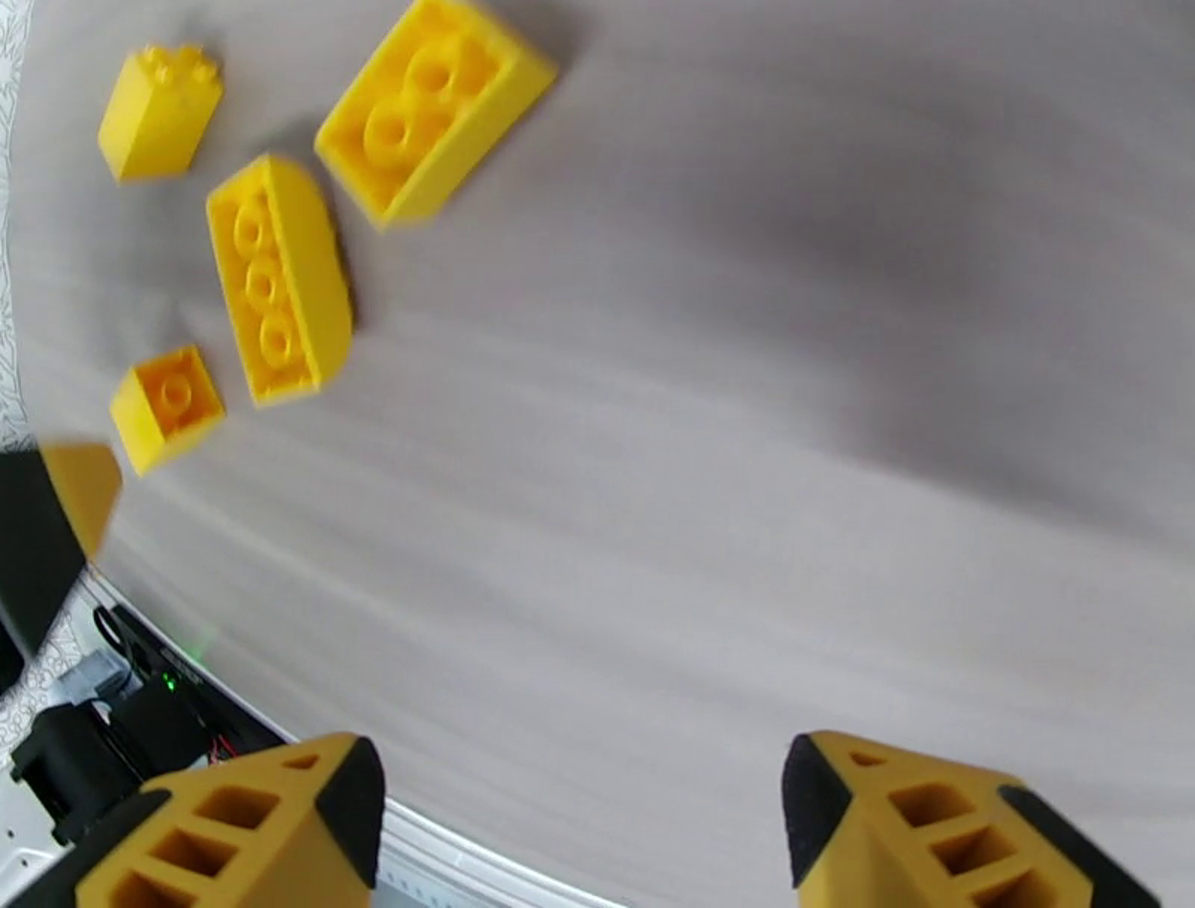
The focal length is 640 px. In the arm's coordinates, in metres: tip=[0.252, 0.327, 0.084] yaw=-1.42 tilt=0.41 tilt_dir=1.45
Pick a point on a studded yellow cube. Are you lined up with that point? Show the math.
Studded yellow cube: pixel (168, 93)
Where the gripper would land: (714, 562)
Offset right in the picture ≈ -0.163 m
Offset up in the picture ≈ 0.140 m
Picture right, in the arm's axes = (cos(yaw), sin(yaw)) = (cos(-1.42), sin(-1.42)) = (0.150, -0.989)
Picture up, in the arm's axes = (-sin(yaw), cos(yaw)) = (0.989, 0.150)
Move = offset right · picture right + offset up · picture up = -0.163 · (0.150, -0.989) + 0.140 · (0.989, 0.150) = (0.114, 0.182) m
New position = tip + move = (0.252, 0.327) + (0.114, 0.182) = (0.366, 0.509) m
Length of the move = √(0.114² + 0.182²) = 0.215 m
Lined up (within 0.02 m)? 0.215 ≥ 0.02, so no
